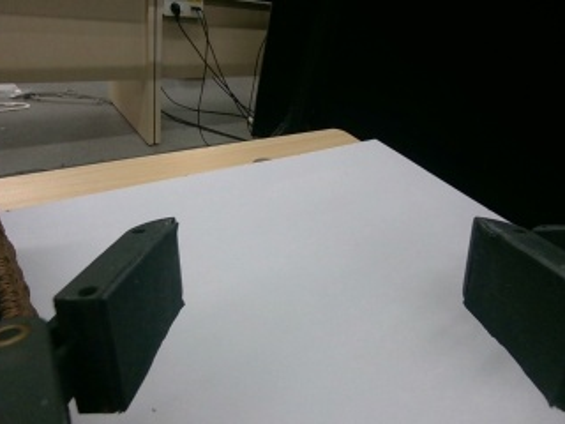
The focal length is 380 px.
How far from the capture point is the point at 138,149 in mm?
1812

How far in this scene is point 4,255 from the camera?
0.21 metres

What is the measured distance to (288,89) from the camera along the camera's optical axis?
1.60m

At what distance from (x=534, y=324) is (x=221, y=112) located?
2.34 m

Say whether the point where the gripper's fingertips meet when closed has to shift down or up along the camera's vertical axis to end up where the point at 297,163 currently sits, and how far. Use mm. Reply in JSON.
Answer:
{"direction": "up", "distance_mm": 84}

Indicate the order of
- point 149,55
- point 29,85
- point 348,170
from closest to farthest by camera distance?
point 348,170
point 149,55
point 29,85

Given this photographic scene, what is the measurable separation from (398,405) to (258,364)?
0.12 metres

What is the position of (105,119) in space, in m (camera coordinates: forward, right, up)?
(1.978, -0.905, 0.474)

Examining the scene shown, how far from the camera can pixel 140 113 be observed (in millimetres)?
1830

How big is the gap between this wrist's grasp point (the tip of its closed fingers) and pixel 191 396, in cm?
22.9

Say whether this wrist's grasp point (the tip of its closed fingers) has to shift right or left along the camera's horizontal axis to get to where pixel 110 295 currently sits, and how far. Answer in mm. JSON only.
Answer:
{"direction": "left", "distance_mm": 43}

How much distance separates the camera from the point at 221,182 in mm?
517

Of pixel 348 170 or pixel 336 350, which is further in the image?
pixel 348 170

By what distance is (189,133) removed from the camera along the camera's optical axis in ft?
6.59

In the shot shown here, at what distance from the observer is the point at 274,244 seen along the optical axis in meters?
0.44

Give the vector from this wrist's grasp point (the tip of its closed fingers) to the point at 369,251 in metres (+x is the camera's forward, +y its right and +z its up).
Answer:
(0.348, 0.093, -0.041)

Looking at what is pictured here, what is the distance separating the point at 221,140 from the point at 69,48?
0.78 m

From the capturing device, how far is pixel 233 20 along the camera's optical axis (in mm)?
1735

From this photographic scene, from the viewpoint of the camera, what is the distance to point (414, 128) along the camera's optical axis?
115.4cm

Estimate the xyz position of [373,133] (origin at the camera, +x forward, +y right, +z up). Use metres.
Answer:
(1.298, 0.311, 0.268)

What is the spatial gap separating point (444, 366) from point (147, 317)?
0.34 meters

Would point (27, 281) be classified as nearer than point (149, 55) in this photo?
Yes

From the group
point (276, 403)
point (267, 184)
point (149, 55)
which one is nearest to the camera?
point (276, 403)

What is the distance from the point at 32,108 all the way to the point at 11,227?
1889 mm

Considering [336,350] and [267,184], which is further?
[267,184]

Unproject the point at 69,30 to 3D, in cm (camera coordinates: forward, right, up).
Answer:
(139.5, -76.7, 65.3)

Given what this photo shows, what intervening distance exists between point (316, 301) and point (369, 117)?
103.9 centimetres
